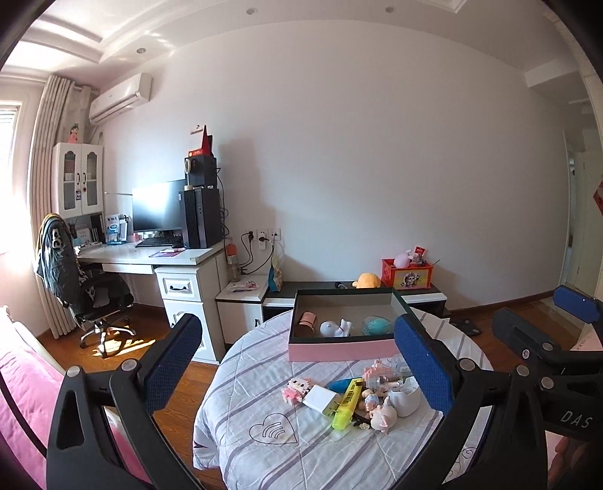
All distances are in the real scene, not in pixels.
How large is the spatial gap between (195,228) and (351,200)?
1.046m

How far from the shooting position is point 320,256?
5.399 ft

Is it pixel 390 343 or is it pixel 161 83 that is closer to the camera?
pixel 390 343

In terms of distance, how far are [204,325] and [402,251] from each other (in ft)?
4.698

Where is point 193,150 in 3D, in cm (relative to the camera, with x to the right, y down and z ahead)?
(-66.4, -63.0, 130.6)

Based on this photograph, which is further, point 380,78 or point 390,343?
point 380,78

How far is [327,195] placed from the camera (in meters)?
1.558

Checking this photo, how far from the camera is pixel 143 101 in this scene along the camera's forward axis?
1.460 m

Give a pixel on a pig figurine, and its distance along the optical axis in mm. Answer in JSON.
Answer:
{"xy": [383, 417], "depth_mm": 233}

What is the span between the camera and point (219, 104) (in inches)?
58.01

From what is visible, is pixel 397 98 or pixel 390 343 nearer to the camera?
pixel 390 343

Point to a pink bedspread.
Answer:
(23, 396)

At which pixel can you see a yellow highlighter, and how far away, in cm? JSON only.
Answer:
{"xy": [345, 403], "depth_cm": 28.2}

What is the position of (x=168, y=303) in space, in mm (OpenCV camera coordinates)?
(-772, 338, 1223)

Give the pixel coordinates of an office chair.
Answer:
[87, 298]

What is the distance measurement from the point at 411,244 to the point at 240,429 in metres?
1.644

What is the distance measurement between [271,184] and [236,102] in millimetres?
714

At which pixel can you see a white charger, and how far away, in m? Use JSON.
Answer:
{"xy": [319, 398], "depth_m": 0.296}

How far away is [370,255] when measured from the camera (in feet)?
5.299

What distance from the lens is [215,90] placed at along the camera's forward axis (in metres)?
1.448

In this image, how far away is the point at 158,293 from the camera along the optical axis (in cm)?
189.0

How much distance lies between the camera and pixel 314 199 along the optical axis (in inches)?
61.85
